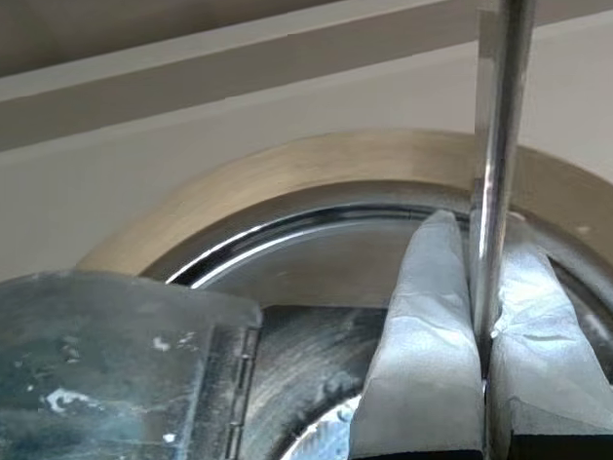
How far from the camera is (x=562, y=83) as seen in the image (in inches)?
10.82

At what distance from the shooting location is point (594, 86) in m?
0.271

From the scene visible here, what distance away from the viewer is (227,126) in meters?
0.296

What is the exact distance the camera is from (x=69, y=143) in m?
0.303

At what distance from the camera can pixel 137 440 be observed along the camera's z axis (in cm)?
16.8

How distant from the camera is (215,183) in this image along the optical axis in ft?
0.882

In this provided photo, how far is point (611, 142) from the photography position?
10.01 inches

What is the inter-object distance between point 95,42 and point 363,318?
0.154m

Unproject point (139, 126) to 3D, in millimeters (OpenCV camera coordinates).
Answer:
(-73, -46, 302)

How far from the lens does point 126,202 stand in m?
0.286

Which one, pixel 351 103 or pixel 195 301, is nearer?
pixel 195 301

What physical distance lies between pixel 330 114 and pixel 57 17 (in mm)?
111

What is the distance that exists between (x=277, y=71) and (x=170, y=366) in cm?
15.8

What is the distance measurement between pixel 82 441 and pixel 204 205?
0.117m

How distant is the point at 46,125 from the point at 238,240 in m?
0.106

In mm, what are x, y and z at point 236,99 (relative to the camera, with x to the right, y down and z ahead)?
(-30, -59, 302)

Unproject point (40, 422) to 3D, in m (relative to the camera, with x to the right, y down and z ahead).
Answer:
(-0.066, 0.049, 0.169)

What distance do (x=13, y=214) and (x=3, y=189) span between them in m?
0.014

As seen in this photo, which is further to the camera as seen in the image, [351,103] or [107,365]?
[351,103]

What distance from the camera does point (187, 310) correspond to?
192 mm

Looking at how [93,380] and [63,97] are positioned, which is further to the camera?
[63,97]
